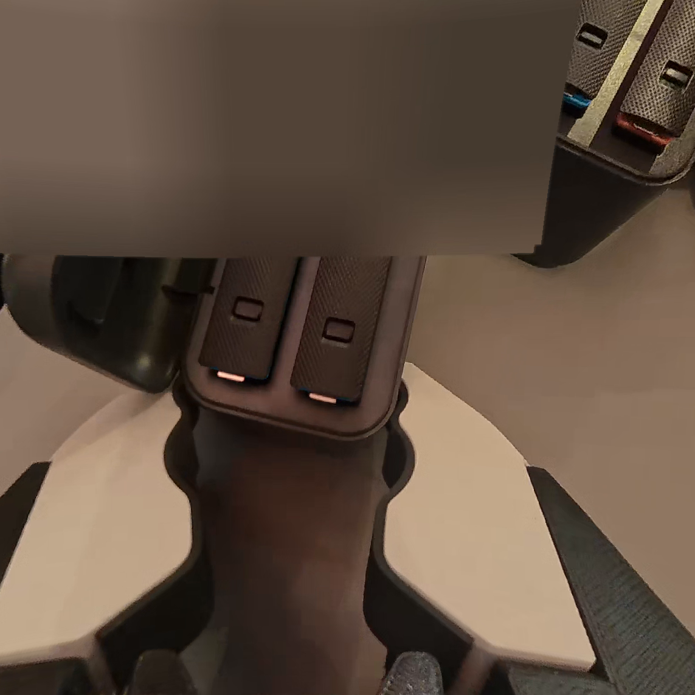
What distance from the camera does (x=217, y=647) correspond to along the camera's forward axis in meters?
0.130

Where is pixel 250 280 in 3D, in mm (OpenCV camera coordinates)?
(-22, -13, 105)

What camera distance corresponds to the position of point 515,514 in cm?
8.2

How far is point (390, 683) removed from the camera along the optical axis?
55 millimetres

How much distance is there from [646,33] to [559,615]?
0.426ft

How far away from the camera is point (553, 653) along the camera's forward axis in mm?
60

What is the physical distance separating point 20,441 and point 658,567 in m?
0.197

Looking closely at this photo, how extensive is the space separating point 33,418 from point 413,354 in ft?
0.400

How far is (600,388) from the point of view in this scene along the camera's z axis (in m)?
0.164

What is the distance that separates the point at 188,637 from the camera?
68 millimetres

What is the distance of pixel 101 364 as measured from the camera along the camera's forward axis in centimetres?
8.1

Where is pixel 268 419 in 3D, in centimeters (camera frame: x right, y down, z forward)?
(-1.8, 1.6, 10.1)

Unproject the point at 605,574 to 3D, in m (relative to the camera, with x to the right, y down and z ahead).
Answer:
(0.037, 0.034, 0.073)

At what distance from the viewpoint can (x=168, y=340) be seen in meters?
0.098

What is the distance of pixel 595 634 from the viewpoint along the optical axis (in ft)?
0.209

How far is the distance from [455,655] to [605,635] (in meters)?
0.020
